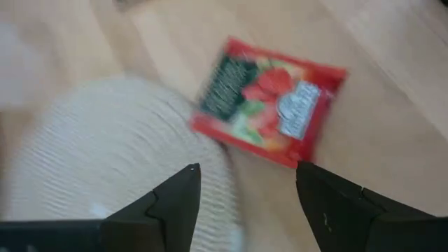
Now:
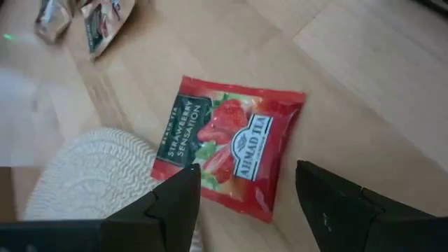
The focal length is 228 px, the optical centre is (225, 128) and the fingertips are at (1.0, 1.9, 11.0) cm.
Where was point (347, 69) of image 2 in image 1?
[387, 57]
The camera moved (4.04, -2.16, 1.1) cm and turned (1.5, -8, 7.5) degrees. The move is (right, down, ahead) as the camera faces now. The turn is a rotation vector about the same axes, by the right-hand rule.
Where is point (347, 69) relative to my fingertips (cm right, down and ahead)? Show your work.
Same point in image 1: (387, 57)
Lens distortion: small
Corrected for the turn = (387, 57) rotated by (-1.5, 8, -7.5) degrees = (426, 31)
Shift in x = 426 - 347 = 79 px
Pixels from centre = 426 - 225 = 201 px
Depth = (focal length × move right - pixels from centre × move ahead) / shift = (228 × 4.04 - 201 × 1.1) / 79 = (921.12 - 221.1) / 79 = 700.02 / 79 = 8.9 cm
Right of the camera = (x - centre x) × depth / focal length = (347 - 225) × 8.9 / 228 = 4.8 cm
Down from the camera = (y - centre y) × depth / focal length = (69 - 128) × 8.9 / 228 = -2.3 cm
From the fingertips = (right, down, depth) - fingertips = (4.8, -2.3, 8.9) - (1.0, 1.9, 11.0) = (3.8, -4.2, -2.1) cm
Between the fingers? no
